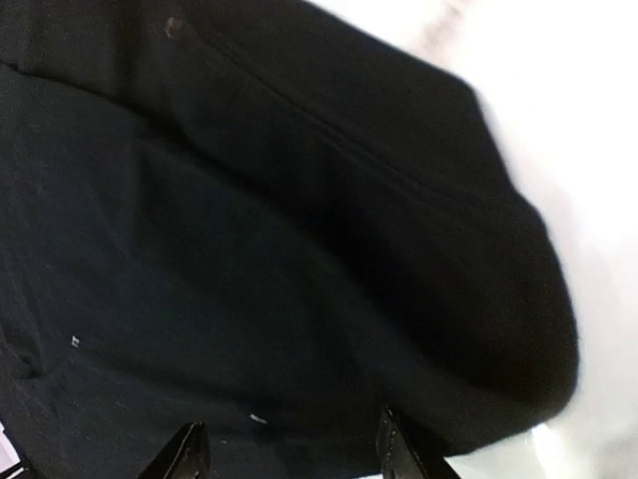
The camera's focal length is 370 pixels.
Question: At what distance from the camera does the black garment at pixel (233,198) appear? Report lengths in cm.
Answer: 10.4

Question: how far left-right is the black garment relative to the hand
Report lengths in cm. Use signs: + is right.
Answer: -1.6

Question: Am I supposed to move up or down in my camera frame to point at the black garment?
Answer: up

